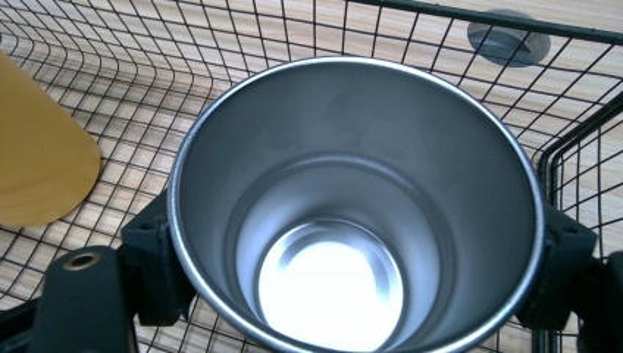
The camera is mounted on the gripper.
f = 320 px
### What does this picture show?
A gripper holds an empty metal cup over a black wire basket, with a yellow-orange object to the left and a light wooden surface underneath.

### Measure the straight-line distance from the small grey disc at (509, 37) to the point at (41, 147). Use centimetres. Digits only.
25.7

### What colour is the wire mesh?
Black

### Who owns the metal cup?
I can't tell from the photo who owns it.

